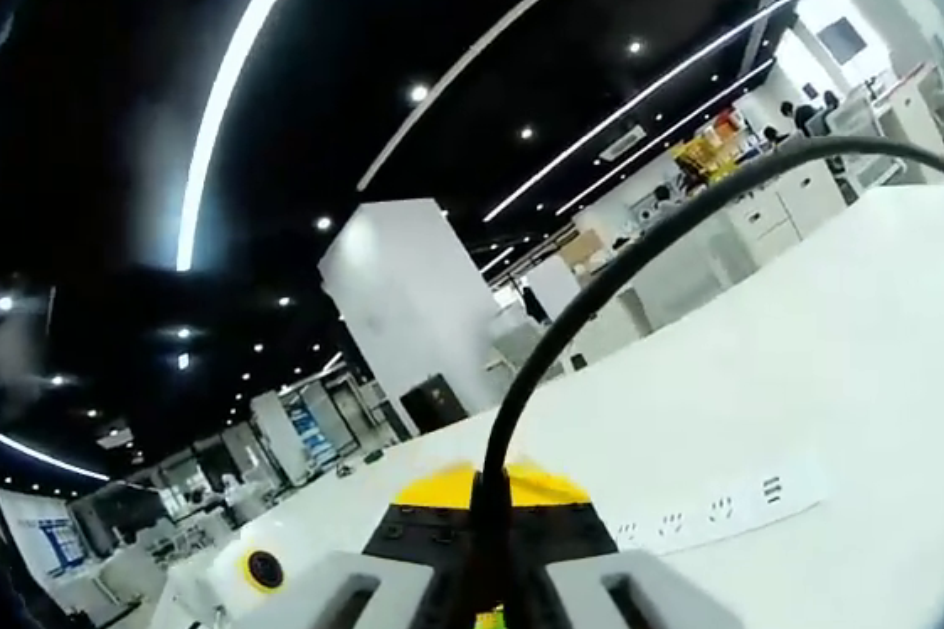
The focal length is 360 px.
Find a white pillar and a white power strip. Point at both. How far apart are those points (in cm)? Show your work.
White pillar: at (418, 305), depth ~ 287.6 cm
White power strip: at (672, 527), depth ~ 20.8 cm
Difference in the image plane ~ 72.5 cm
Depth difference = 287.6 - 20.8 = 266.8 cm
Straight-line distance = sqrt(difference in the image plane**2 + depth difference**2) = sqrt(72.5**2 + 266.8**2) = 276.5 cm
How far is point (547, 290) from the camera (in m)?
2.345
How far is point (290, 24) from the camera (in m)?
1.436
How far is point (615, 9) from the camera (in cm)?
247.2
